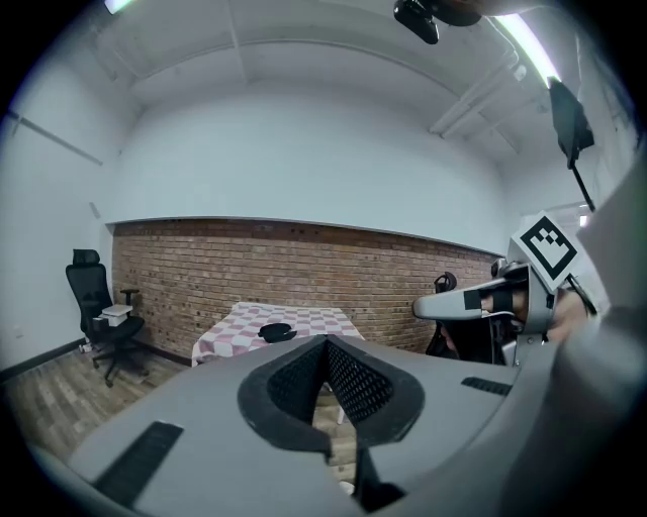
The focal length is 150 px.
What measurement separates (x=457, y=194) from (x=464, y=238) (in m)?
0.499

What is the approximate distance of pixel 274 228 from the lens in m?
1.173

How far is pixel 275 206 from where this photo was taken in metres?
1.041

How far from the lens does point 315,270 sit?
48.09 inches

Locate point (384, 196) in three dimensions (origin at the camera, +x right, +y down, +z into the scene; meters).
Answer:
(0.497, -0.526, 1.158)

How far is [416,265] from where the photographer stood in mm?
1355

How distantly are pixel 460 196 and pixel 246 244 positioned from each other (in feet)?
7.328

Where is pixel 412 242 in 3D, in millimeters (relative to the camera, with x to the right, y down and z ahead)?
(854, -166, 1348)

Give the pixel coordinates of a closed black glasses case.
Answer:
(275,332)

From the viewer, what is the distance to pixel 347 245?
1258 millimetres

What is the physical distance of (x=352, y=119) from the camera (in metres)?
1.111

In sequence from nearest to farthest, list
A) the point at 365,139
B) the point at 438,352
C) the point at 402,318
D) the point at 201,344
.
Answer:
1. the point at 201,344
2. the point at 438,352
3. the point at 365,139
4. the point at 402,318

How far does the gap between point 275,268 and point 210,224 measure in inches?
26.58

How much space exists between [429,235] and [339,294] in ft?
3.206

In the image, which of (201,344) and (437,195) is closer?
(201,344)

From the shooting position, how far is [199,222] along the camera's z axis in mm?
1075

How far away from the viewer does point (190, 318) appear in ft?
3.478

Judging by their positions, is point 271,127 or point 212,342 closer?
point 212,342
